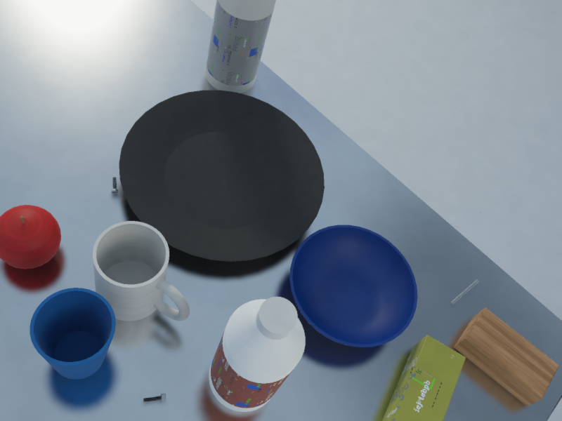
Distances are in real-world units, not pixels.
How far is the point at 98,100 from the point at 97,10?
0.495ft

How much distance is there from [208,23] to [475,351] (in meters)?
0.54

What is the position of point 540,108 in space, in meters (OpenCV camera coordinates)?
(0.910, -0.358, 2.203)

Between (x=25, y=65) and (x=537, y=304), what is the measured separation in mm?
665

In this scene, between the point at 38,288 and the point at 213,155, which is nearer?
the point at 38,288

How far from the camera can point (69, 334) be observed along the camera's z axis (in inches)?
23.39

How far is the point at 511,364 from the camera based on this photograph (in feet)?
2.13

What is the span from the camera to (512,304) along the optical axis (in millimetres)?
723

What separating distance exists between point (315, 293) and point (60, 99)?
0.37 metres

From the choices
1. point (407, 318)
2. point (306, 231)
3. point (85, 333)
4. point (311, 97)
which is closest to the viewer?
point (85, 333)

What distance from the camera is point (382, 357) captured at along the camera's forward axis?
0.66 meters

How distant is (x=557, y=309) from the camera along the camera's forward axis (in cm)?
178.2

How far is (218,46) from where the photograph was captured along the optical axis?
0.74 m

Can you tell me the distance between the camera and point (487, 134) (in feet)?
6.83

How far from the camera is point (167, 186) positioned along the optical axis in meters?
0.70

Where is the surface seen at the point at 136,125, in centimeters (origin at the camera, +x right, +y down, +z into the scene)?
(-16.3, -9.6, 71.0)

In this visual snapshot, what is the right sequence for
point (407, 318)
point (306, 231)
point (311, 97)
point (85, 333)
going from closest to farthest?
point (85, 333) → point (407, 318) → point (306, 231) → point (311, 97)

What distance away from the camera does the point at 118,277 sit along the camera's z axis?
2.078 ft

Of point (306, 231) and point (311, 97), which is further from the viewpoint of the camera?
point (311, 97)

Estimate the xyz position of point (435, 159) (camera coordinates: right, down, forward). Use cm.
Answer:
(48.7, -16.0, 197.4)

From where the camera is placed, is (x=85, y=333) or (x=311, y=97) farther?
(x=311, y=97)

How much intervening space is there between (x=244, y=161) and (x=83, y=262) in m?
0.22

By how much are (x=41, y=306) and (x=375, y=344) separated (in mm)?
313
